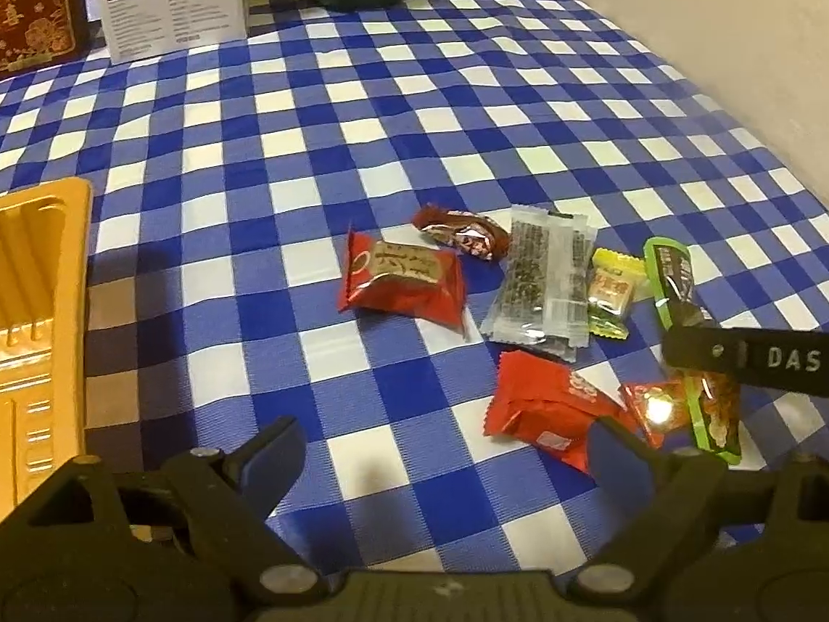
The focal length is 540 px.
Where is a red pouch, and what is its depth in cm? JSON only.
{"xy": [387, 276], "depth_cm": 23.6}
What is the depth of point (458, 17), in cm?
50.2
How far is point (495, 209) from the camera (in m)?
0.319
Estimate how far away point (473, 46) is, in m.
0.460
